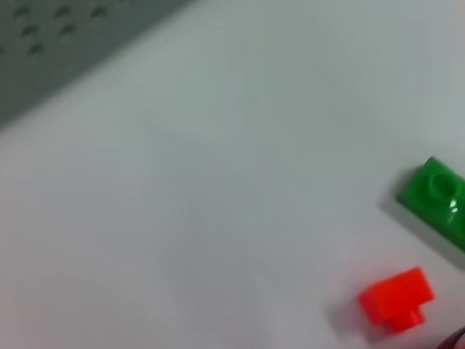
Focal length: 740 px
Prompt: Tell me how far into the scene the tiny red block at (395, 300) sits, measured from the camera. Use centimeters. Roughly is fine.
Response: 22

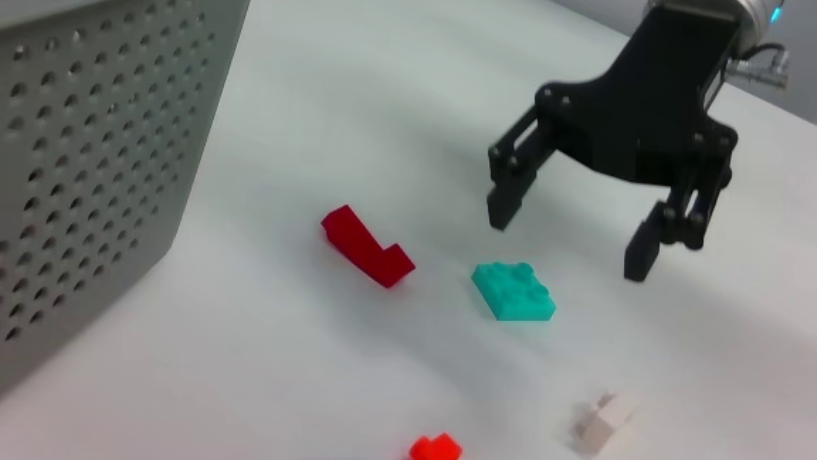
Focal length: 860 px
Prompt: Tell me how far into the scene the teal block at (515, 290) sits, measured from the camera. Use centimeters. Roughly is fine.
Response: 43

